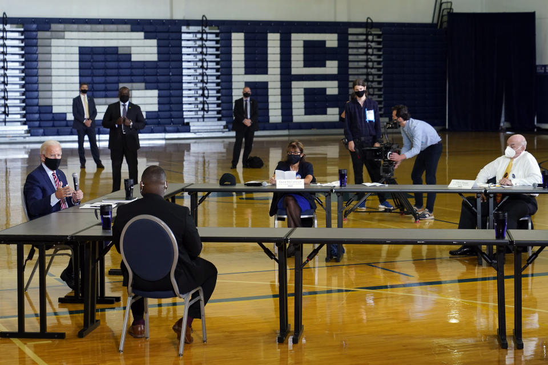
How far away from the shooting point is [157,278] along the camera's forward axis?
3.91 metres

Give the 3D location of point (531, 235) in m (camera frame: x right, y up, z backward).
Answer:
(1.55, -0.32, -4.25)

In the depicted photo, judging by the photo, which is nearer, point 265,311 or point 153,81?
point 265,311

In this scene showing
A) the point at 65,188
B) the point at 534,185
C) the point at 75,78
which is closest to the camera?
the point at 65,188

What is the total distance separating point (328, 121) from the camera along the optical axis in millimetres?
22172

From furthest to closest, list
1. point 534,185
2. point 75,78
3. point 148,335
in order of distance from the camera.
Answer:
point 75,78 → point 534,185 → point 148,335

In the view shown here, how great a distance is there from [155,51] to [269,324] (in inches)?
670

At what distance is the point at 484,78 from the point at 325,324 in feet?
64.6

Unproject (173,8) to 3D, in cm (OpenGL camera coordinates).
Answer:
(-296, 513, -2092)

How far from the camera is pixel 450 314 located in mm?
4695

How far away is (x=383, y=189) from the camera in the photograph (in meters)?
6.41

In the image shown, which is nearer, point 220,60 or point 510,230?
point 510,230

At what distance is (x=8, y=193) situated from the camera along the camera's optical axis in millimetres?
10336

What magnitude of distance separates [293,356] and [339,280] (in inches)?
67.3

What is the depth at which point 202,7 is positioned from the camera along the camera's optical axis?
21.2 m

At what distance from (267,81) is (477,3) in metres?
7.75

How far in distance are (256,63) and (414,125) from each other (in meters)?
13.8

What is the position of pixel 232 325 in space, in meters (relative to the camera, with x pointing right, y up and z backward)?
(-0.27, -0.91, -4.53)

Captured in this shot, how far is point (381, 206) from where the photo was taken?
354 inches

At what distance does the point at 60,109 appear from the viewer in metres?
20.0

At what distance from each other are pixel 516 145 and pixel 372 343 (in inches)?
125

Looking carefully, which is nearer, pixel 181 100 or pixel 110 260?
pixel 110 260

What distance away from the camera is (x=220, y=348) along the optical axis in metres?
4.10
